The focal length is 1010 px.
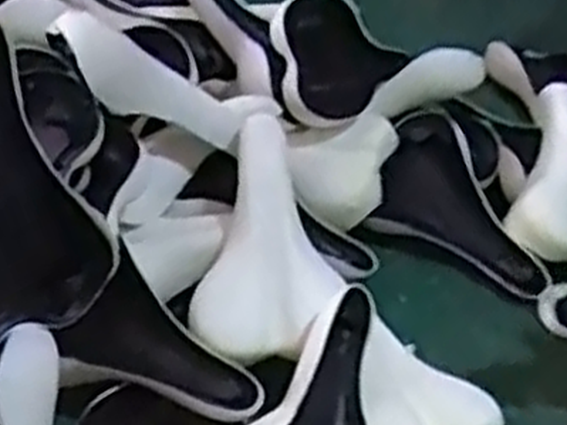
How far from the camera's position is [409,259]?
3.748 ft

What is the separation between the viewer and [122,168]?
947 millimetres

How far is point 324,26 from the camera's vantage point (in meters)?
1.15

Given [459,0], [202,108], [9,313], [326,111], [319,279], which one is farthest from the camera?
[459,0]

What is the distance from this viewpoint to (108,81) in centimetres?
100.5

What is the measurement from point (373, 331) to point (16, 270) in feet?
1.05

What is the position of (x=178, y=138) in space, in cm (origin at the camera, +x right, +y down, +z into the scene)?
(-11.4, -8.0, 108.9)

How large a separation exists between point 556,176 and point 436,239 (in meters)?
0.15

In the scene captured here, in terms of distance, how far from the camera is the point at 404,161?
3.848 feet

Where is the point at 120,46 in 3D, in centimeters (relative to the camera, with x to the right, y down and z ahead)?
(-16.4, -16.8, 101.0)

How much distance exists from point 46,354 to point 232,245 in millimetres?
222

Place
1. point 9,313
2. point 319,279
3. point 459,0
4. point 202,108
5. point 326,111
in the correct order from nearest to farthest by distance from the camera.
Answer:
point 9,313, point 319,279, point 202,108, point 326,111, point 459,0

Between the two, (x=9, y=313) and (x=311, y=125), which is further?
(x=311, y=125)

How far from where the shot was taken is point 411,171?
3.831 ft

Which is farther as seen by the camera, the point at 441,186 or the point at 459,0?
the point at 459,0

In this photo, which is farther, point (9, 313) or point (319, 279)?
point (319, 279)

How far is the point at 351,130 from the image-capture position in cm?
117.0

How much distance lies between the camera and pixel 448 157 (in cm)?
116.9

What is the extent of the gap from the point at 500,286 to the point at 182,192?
14.46 inches

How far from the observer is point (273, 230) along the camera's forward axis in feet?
3.12

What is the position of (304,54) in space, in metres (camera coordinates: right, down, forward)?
(0.024, -0.177, 1.141)

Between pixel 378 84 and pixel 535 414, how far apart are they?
1.370 ft

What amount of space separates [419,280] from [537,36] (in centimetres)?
67.6
